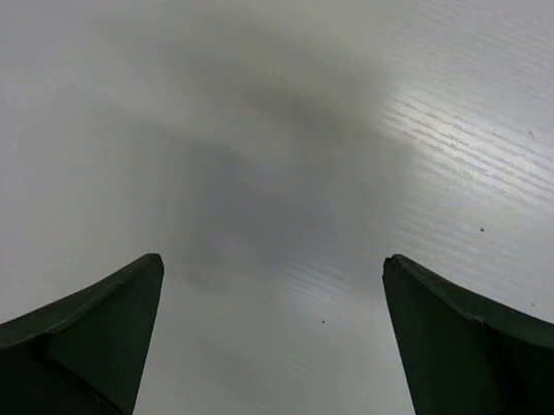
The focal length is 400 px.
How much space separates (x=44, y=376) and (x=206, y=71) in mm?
183

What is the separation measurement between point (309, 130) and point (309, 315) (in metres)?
0.11

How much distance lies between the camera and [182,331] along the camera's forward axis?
263mm

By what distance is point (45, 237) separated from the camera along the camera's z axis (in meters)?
0.27

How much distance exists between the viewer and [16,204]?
0.873 feet

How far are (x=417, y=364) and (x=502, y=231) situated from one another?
13.0 cm

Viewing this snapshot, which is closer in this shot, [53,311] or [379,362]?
[53,311]

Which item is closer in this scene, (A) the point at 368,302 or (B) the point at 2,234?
(A) the point at 368,302

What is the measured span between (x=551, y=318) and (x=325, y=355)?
0.419 ft

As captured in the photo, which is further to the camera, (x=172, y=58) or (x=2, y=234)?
(x=2, y=234)

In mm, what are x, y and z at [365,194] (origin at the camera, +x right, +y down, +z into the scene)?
(49, -7, 221)

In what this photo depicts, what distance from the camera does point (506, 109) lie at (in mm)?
198

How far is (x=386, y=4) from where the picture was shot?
19.8 centimetres

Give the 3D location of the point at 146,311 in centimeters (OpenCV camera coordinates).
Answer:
(-4.2, 3.4, 13.1)

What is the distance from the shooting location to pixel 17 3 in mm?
235

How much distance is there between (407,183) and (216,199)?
4.28 inches

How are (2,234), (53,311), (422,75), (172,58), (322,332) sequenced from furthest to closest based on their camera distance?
(2,234) → (322,332) → (172,58) → (422,75) → (53,311)

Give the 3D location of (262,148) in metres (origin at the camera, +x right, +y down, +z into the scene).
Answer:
(-0.008, -0.033, 0.226)

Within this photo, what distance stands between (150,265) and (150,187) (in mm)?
119

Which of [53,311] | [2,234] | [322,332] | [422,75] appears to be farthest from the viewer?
[2,234]

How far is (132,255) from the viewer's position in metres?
0.26

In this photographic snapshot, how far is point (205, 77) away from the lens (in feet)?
0.73

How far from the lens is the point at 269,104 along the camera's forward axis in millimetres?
220
